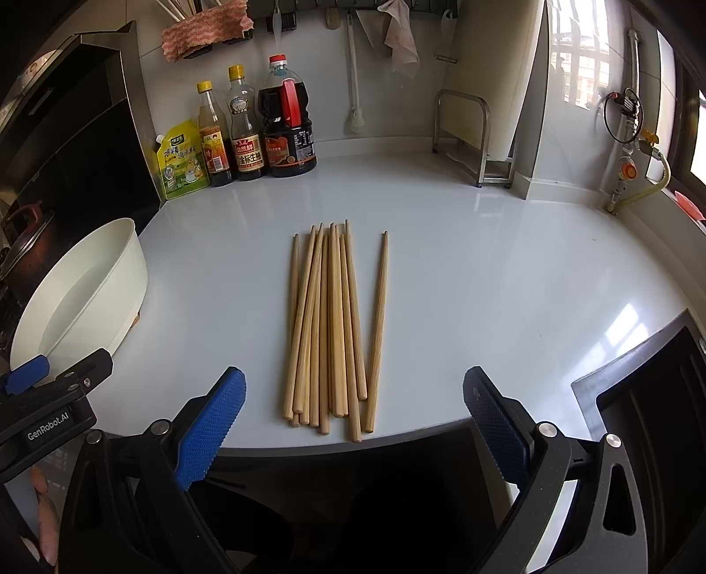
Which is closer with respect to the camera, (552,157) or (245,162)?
(552,157)

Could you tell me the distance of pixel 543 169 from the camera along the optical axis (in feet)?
1.200

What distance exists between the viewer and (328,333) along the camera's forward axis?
0.225 m

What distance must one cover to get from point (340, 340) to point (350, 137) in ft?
1.711

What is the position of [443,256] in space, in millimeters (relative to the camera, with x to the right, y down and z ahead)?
(101, -51, 297)

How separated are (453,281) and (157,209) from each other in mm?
637

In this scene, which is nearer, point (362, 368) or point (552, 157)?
point (362, 368)

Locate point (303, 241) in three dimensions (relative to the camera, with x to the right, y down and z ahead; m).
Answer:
(-0.064, -0.075, 0.331)

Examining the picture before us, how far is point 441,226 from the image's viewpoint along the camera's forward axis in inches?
13.34

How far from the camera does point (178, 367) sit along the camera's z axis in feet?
0.695

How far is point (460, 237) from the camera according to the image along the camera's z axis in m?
0.322

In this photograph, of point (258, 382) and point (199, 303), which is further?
point (199, 303)

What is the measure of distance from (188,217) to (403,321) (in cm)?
43.9

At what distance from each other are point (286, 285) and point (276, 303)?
1.05 inches

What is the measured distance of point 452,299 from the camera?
0.252m

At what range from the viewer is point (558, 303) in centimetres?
23.9

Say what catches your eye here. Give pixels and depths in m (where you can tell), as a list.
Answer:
- dark sink (653, 411)
- metal rack (477, 137): 0.389 m

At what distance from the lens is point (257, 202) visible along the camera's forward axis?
0.423 m
